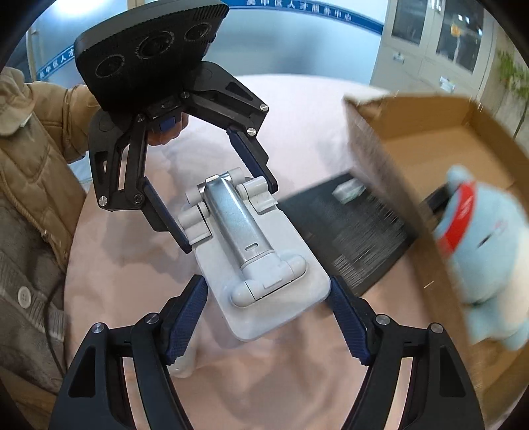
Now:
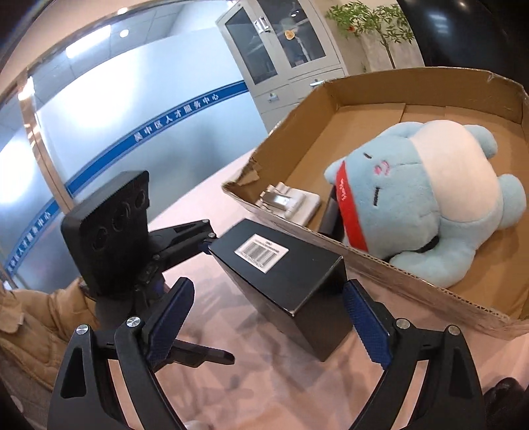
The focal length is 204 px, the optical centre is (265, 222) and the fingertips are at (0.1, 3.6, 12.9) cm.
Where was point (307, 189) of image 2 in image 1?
[404, 165]
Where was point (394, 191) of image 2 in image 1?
[496, 252]
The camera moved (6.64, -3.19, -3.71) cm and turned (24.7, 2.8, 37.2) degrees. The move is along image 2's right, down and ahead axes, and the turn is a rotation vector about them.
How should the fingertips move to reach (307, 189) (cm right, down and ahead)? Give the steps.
Same point in image 1: (404, 165)
Lens distortion: too large to triangulate
Depth ≈ 31.6 cm
Right of the camera ≈ 6.7 cm
Down from the camera ≈ -5.2 cm
From the fingertips = (right, down, depth) - fingertips = (6.7, -5.2, 31.6) - (0.1, 3.6, 12.9) = (6.6, -8.8, 18.7) cm
Between the fingers? no
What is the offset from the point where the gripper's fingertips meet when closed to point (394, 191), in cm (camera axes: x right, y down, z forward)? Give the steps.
Same point in image 1: (496, 252)
Lens distortion: too large to triangulate
Depth ≈ 12.9 cm
Right of the camera ≈ 9.6 cm
Down from the camera ≈ -2.3 cm
From the fingertips = (right, down, depth) - fingertips = (9.6, -2.3, 12.9) - (0.1, 3.6, 12.9) = (9.5, -5.9, 0.0) cm
Between the fingers? no
